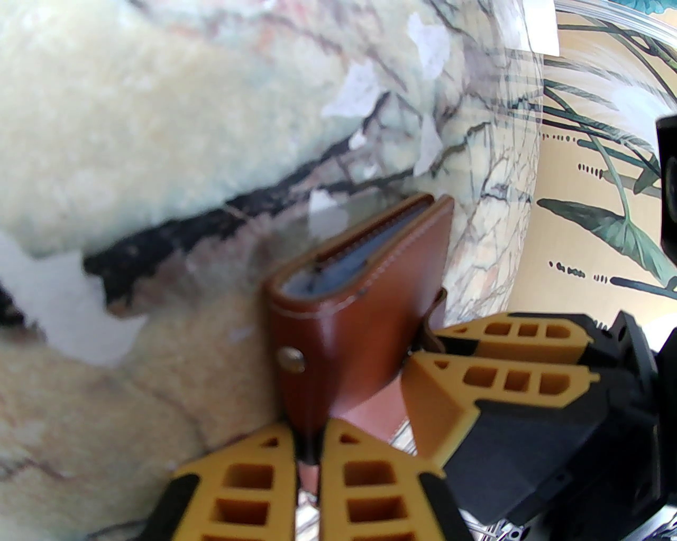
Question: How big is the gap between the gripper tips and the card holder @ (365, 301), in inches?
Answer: 1.8

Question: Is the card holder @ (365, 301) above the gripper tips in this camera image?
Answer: yes

